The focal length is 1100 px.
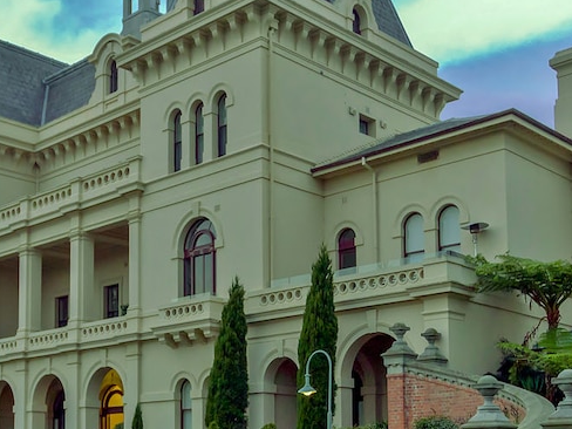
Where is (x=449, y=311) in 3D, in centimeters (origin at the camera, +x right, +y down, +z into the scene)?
(395, 234, 2700)

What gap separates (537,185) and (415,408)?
9.05 m

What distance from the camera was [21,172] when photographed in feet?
147

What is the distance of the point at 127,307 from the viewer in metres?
39.0

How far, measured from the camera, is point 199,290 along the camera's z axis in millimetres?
34402

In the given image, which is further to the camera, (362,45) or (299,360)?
(362,45)

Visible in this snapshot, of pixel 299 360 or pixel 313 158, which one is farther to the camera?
pixel 313 158

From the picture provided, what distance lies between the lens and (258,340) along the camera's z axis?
31.3 m

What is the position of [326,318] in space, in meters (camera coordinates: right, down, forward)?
(1.03, 2.65, 28.24)

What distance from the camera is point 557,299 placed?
28270 millimetres

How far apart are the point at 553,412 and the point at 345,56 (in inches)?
738

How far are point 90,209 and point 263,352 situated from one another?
33.8ft

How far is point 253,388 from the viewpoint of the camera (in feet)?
102

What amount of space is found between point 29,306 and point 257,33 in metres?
14.3

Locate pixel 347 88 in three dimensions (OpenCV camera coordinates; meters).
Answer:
(2.00, -4.11, 36.15)

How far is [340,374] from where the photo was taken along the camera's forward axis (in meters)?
28.8

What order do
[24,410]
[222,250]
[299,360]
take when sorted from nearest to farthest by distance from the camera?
[299,360] < [222,250] < [24,410]

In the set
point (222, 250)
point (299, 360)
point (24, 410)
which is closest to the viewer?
point (299, 360)

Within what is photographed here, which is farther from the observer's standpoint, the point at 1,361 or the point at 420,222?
the point at 1,361

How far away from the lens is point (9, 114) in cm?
4549

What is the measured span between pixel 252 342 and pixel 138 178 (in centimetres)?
807

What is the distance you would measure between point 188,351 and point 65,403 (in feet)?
23.6

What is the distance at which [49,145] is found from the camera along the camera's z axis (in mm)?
43763
